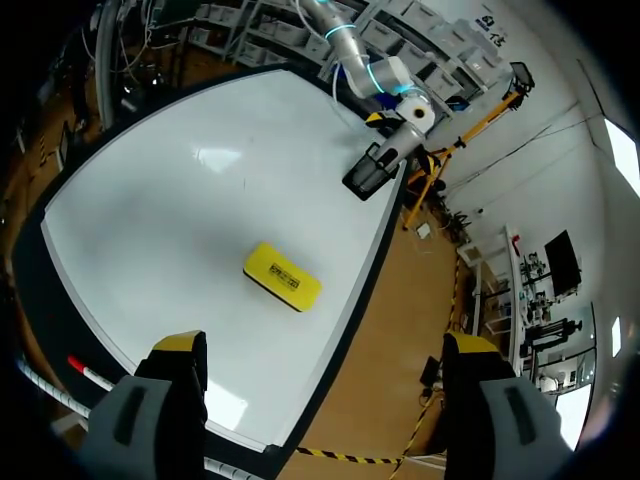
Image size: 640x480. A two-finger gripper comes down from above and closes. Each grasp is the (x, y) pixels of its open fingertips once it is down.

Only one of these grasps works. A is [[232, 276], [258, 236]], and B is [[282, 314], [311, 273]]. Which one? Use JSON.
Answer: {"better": "B", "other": "slips"}

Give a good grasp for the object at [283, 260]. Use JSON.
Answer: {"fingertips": [[265, 305], [299, 262]]}

